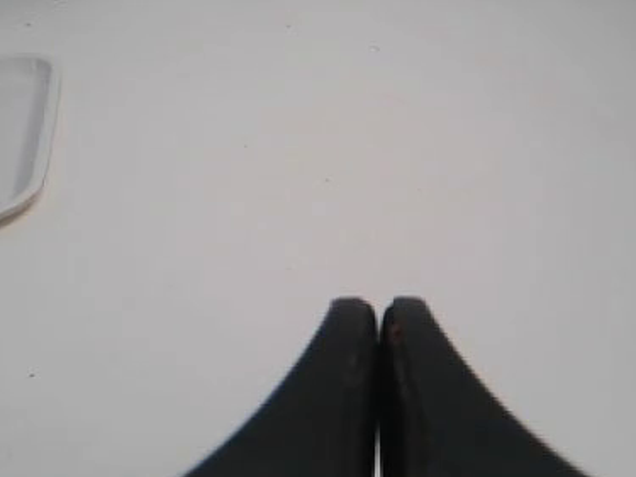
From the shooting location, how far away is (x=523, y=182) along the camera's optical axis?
45.8 centimetres

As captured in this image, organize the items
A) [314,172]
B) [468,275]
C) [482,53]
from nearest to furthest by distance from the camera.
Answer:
[468,275] < [314,172] < [482,53]

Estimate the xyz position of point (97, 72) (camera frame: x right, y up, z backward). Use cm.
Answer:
(-15.2, 11.5, -58.2)

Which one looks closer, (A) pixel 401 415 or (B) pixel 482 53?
(A) pixel 401 415

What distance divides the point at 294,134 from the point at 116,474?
0.24 meters

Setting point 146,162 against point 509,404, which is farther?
point 146,162

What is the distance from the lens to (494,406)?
0.286ft

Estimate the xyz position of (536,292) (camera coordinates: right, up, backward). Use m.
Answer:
(0.102, -0.025, -0.388)

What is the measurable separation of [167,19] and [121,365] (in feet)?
1.19

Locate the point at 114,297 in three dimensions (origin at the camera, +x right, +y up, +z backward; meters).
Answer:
(-0.094, -0.027, -0.398)

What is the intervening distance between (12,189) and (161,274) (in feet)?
0.39

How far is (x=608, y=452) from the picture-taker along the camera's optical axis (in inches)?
12.51

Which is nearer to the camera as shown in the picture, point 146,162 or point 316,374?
point 316,374

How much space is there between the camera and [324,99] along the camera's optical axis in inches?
21.27

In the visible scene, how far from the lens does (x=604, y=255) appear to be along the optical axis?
0.41m

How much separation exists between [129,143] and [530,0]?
35.0 cm

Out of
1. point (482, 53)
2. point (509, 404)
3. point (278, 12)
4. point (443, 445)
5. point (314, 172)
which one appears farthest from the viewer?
point (278, 12)

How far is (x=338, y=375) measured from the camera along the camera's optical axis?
93 millimetres

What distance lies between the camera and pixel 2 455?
33.2cm

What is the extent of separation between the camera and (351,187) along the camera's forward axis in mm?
460

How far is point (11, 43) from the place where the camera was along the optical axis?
0.62 meters

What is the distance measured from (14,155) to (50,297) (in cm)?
13.4

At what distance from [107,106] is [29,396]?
0.787ft
